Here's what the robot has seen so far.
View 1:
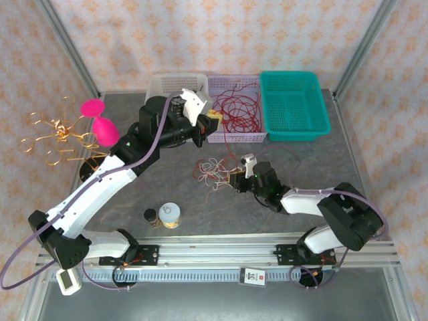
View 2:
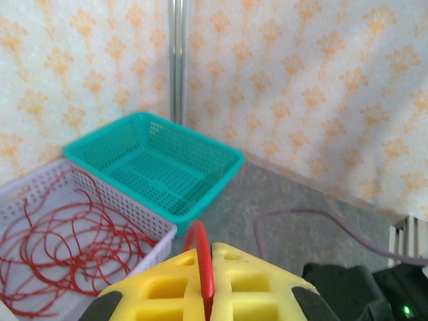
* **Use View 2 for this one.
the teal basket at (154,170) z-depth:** 70.6 centimeters.
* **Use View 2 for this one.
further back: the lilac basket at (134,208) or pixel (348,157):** Pixel (348,157).
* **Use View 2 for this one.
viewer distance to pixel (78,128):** 61.8 centimeters.
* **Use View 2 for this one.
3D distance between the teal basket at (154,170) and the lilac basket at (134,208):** 19.6 centimeters.
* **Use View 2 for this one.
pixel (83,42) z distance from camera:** 54.3 centimeters.
